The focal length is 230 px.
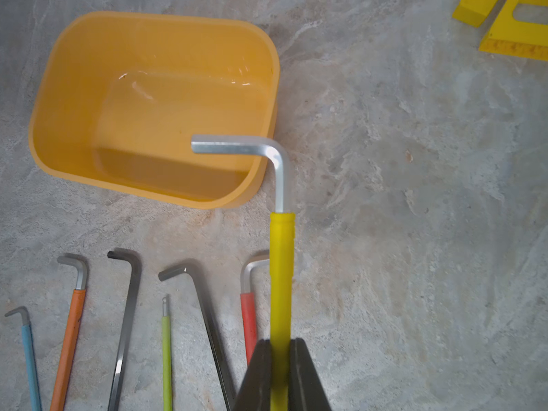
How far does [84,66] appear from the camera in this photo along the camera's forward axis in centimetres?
27.6

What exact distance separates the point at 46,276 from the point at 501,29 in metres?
0.572

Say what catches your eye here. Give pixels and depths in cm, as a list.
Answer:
- hex key [281, 270]: 9.3 cm

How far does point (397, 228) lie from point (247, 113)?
0.203 metres

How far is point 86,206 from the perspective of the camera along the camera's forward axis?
303 millimetres

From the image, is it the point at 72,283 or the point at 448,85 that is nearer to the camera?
the point at 448,85

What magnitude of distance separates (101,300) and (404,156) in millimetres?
380

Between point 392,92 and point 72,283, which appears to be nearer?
point 392,92

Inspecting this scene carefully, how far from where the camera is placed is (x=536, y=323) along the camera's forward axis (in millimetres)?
196

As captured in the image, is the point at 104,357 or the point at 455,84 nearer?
the point at 455,84

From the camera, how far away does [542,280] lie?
7.89 inches

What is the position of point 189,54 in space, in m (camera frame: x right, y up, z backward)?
(-0.093, 0.157, -0.267)

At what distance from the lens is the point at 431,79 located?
24.6 centimetres

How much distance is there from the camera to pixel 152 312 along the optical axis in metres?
0.265

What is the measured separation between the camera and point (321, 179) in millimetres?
251

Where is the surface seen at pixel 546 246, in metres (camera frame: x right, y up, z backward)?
(0.252, -0.035, -0.204)

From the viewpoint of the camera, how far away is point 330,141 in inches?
10.06

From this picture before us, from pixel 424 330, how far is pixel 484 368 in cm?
5.6
